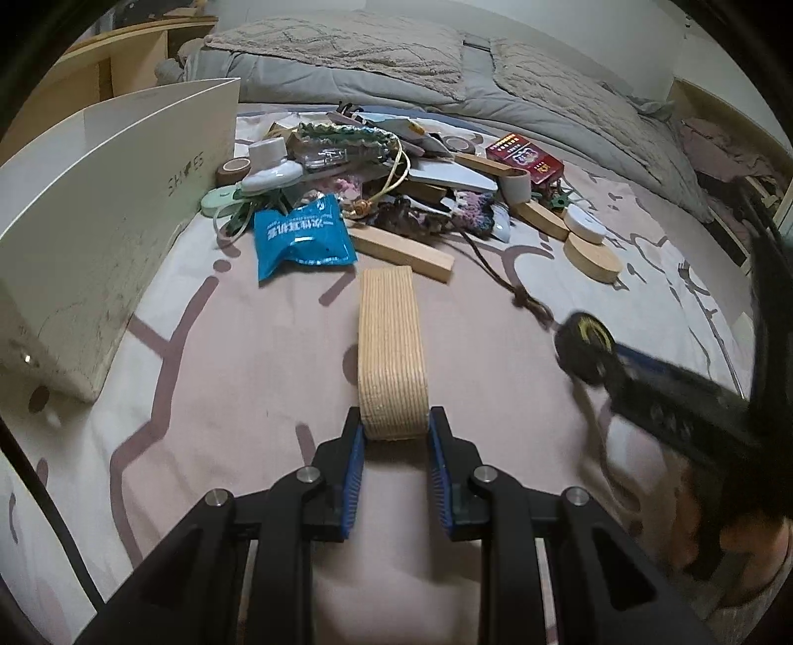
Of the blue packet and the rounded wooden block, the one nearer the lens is the rounded wooden block.
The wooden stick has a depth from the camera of 20 centimeters.
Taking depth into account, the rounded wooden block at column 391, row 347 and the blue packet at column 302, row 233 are 12 centimeters apart.
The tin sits 15 centimeters from the camera.
